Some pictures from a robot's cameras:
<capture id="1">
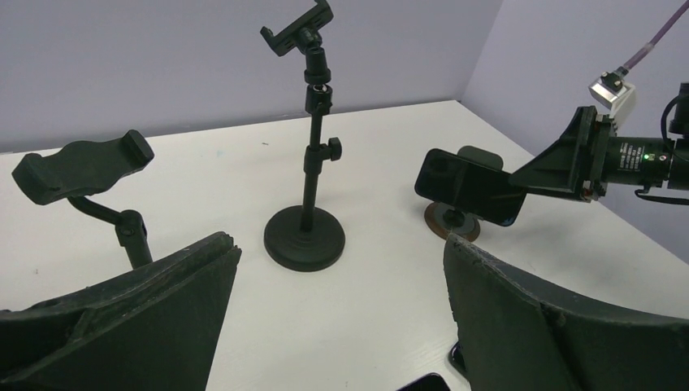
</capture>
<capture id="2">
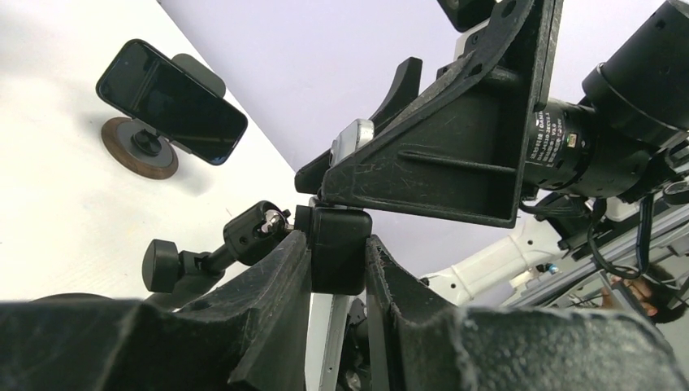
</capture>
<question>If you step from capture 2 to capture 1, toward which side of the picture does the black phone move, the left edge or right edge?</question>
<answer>right edge</answer>
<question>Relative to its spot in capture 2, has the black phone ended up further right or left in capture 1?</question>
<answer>right</answer>
